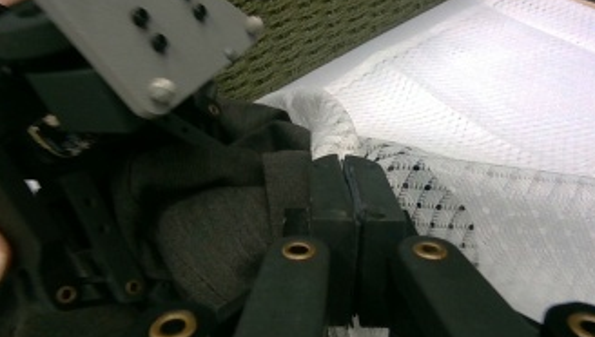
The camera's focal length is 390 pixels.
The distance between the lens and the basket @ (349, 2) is 33.6 cm.
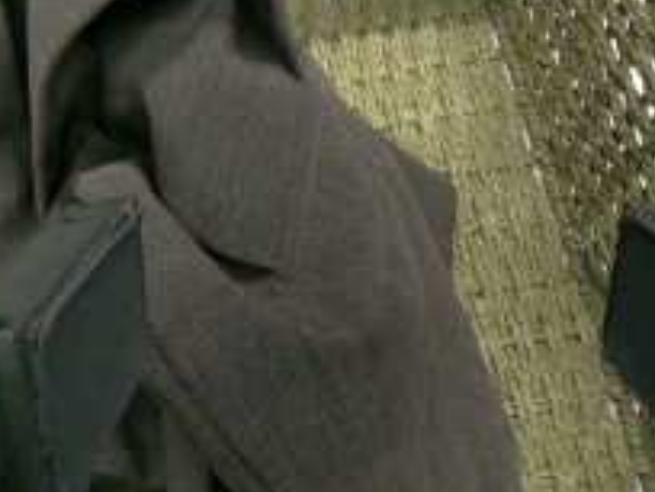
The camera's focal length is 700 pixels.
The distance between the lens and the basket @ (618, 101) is 23.1 cm.
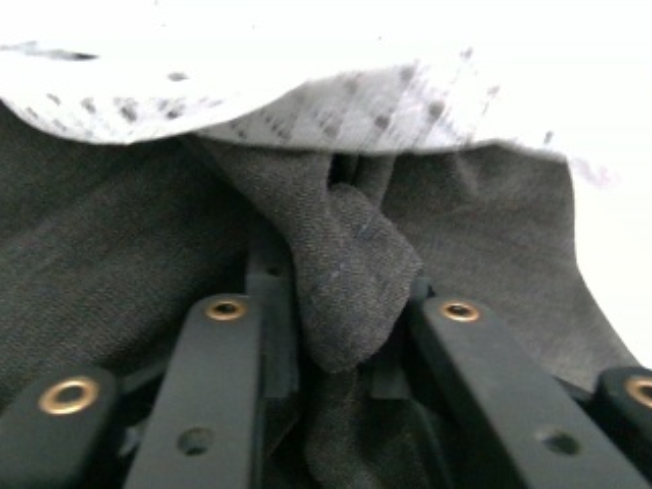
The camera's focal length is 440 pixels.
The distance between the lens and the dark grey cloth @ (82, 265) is 8.8 cm.
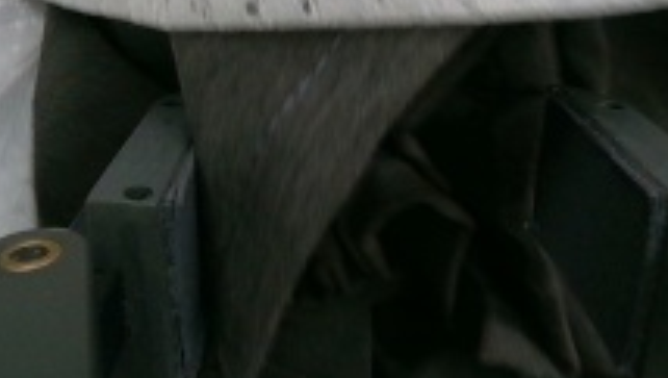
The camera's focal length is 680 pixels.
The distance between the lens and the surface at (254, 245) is 9.3 cm.
